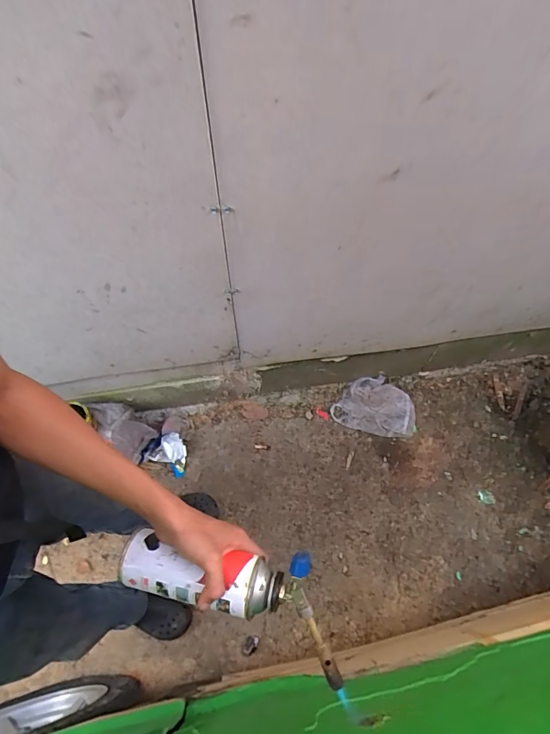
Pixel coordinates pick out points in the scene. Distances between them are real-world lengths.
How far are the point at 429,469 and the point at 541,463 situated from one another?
35.5cm

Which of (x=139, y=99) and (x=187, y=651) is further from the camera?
(x=187, y=651)

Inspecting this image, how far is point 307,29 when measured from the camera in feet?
1.555

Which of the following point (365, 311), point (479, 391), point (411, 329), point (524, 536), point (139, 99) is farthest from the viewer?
point (479, 391)

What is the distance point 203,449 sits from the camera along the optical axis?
1.365 meters

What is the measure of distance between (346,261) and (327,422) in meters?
0.689

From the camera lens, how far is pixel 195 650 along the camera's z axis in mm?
1144

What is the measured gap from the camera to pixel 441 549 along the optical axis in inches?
49.16

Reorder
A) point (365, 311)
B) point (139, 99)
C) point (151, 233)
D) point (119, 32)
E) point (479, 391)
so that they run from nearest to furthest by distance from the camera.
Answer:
point (119, 32), point (139, 99), point (151, 233), point (365, 311), point (479, 391)

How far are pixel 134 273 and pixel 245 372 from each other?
1.741 feet

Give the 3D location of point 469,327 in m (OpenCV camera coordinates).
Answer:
(0.542, -0.109, 1.164)

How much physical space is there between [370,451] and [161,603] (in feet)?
2.481

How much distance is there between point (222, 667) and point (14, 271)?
1.095 m

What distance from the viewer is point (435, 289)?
3.230 feet

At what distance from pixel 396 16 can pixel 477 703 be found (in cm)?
78.8

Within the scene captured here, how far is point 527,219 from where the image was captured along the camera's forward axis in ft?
2.640

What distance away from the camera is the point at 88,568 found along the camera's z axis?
1.228m

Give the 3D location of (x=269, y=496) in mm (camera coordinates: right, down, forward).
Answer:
(-16, 410, 1327)

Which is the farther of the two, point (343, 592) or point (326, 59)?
point (343, 592)

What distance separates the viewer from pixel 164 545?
48.5cm

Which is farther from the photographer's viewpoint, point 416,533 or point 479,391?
point 479,391

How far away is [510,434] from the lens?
1.376 meters

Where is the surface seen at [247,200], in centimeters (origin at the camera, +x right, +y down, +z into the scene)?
(-4.3, -26.6, 66.8)
